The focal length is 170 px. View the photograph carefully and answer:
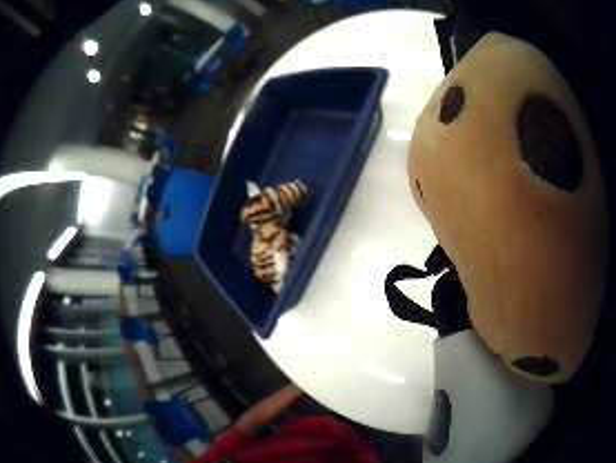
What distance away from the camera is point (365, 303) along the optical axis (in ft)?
0.819

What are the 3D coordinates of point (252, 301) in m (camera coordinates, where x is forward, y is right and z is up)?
(0.256, -0.085, -0.114)

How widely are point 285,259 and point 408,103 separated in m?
0.325

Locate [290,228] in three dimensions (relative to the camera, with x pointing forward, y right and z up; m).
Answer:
(0.313, -0.032, 0.006)

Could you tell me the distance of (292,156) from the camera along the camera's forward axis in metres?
0.327

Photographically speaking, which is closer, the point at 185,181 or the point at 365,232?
the point at 365,232

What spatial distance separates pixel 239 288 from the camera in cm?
27.3

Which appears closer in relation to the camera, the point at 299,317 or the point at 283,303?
the point at 283,303

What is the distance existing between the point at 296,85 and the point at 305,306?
0.408m

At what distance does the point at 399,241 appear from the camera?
0.236 m

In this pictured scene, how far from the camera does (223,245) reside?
0.348 metres

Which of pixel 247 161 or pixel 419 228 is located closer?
pixel 419 228

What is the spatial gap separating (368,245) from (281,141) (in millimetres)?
277

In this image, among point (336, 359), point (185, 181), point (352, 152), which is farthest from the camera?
point (185, 181)

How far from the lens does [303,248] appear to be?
0.192 metres

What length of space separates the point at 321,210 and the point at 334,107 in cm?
24.0

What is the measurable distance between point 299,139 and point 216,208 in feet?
0.722

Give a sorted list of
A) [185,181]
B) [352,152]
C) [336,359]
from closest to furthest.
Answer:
1. [352,152]
2. [336,359]
3. [185,181]

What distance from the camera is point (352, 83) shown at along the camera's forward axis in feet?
0.682

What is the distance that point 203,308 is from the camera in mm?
1586

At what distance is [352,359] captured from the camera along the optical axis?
0.808ft

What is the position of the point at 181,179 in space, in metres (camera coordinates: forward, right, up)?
(0.680, -0.619, 0.257)

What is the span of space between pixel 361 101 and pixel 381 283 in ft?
0.943
